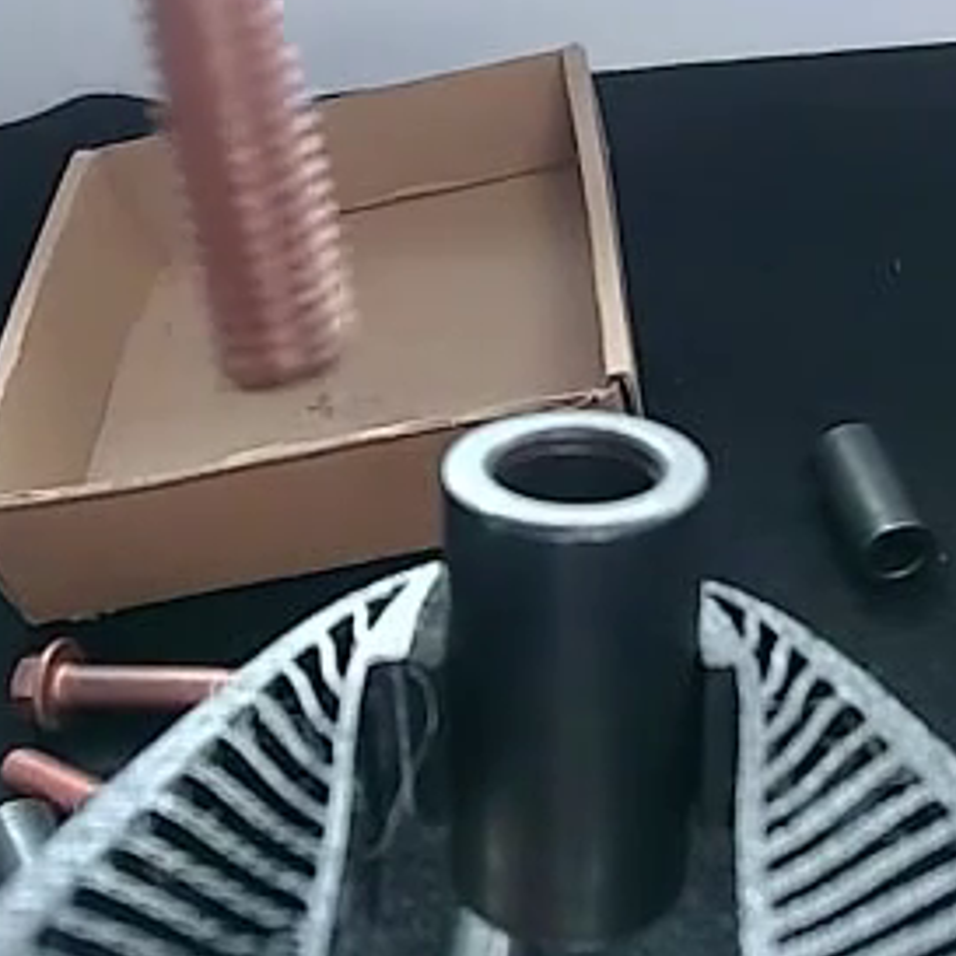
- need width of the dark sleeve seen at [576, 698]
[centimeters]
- About 2.0 cm across.
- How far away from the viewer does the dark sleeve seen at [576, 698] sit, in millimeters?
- Estimated at 116 mm.
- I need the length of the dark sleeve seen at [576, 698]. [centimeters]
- About 4.2 cm, I think.
